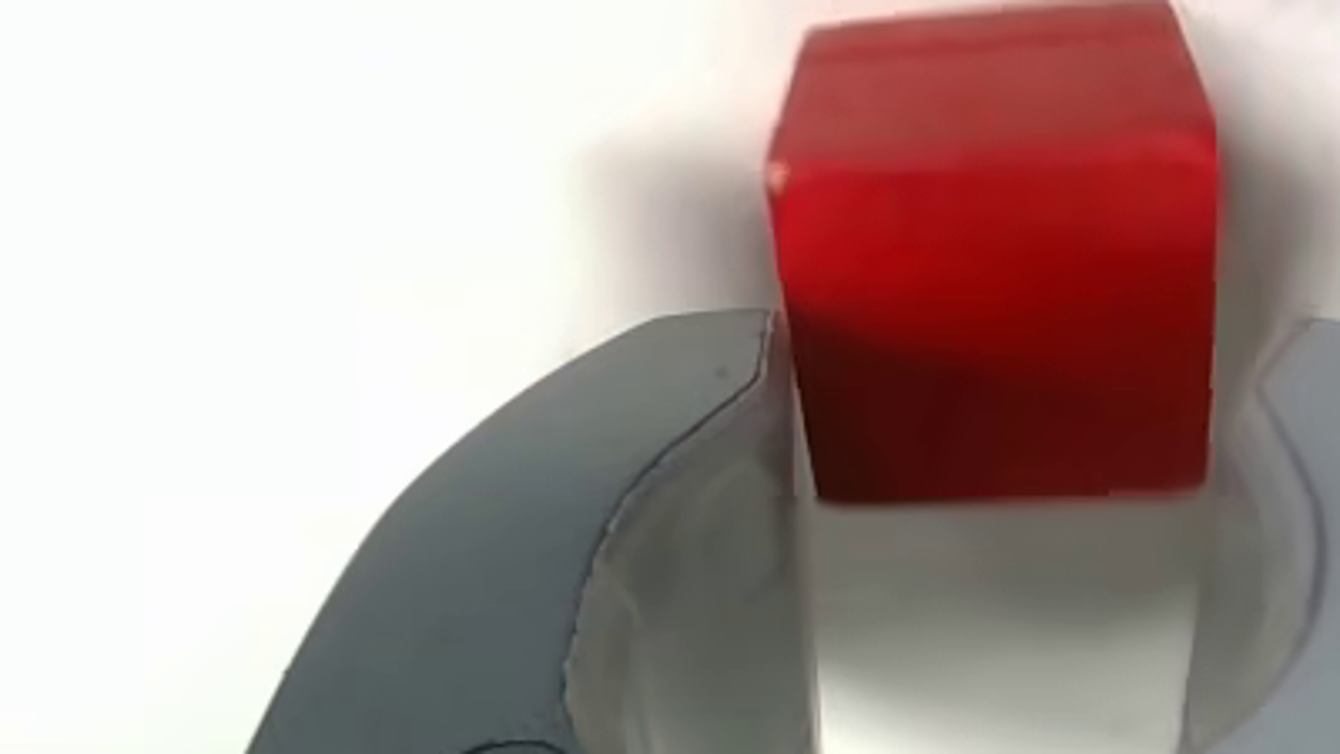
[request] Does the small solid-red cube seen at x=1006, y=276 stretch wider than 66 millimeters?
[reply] Nope.
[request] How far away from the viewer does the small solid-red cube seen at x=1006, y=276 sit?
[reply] 11.8 centimeters from the camera.
